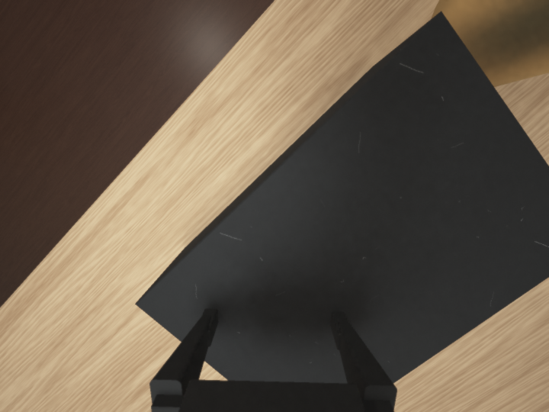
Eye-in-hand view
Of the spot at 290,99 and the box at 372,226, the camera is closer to the box at 372,226.
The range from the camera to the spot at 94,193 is 91.8 centimetres.
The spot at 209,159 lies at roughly 23.4 centimetres from the camera.
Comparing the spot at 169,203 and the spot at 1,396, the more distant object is the spot at 1,396.
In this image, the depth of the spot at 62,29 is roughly 79.3 centimetres.
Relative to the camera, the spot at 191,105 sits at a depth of 22.3 centimetres.
